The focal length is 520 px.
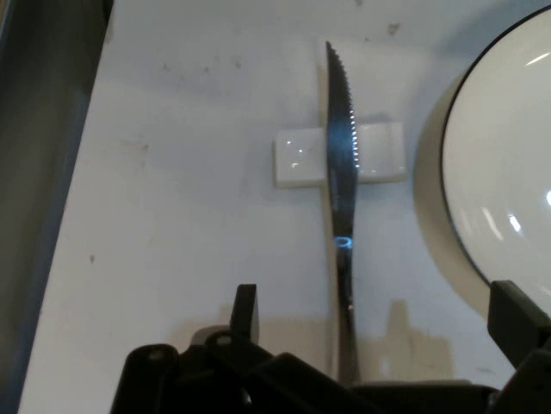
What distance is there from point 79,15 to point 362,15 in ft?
1.13

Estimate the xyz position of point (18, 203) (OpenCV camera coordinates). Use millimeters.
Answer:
(-263, -3, 538)

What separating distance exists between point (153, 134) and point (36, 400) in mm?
178

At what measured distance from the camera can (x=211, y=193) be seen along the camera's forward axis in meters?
0.32

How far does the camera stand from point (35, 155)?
1.832 feet

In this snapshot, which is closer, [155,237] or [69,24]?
[155,237]

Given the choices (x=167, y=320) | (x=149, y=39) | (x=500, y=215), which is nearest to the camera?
(x=500, y=215)

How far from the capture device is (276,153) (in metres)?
0.30

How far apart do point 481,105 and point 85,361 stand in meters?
0.27

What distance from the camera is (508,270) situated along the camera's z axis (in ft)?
0.91

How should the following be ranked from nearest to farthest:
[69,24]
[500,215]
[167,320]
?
[500,215] < [167,320] < [69,24]

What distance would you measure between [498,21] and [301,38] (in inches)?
4.58

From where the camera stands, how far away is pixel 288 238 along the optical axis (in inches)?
12.19

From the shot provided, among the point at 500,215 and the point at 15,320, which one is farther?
the point at 15,320

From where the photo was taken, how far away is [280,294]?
1.003 ft

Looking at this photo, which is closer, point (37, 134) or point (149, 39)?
point (149, 39)

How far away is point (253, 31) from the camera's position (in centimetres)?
33.3

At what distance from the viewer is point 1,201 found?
528 millimetres

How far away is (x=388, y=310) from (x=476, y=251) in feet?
0.19

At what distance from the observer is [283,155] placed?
30.2cm

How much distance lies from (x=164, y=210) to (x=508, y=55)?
215 millimetres

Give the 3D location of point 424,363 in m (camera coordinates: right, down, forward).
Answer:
(0.081, 0.086, 0.288)

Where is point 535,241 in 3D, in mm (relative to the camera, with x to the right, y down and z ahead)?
(140, 19, 284)
